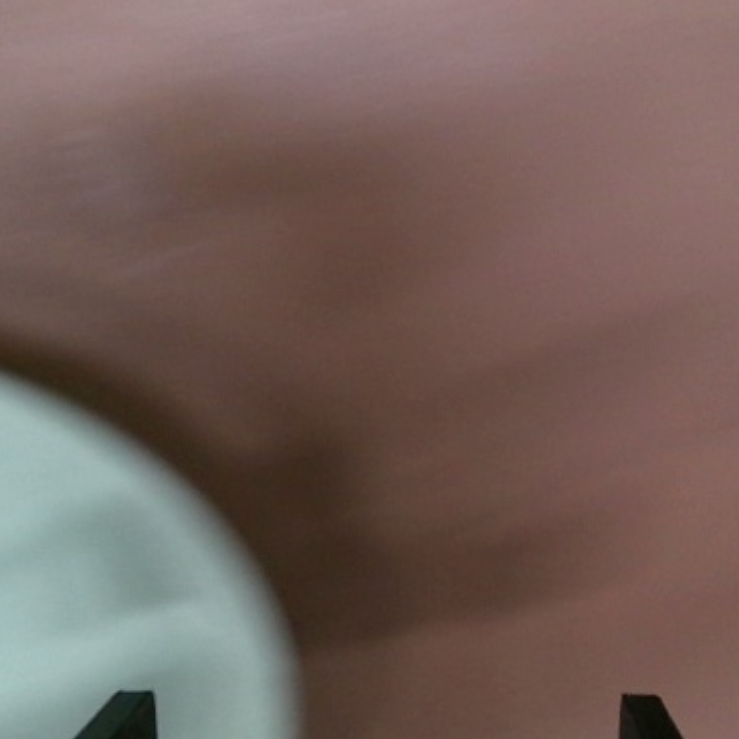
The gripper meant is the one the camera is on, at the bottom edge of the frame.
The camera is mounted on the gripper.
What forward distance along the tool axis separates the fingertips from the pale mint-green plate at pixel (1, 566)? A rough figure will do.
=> 23 millimetres
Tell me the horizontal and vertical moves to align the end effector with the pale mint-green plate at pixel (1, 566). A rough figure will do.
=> 94 millimetres left / 24 millimetres up
